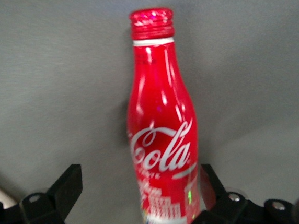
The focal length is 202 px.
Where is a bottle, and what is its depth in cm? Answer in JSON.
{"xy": [162, 130], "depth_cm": 12.9}
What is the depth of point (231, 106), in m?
0.167
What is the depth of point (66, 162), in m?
0.173
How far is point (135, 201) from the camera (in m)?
0.192
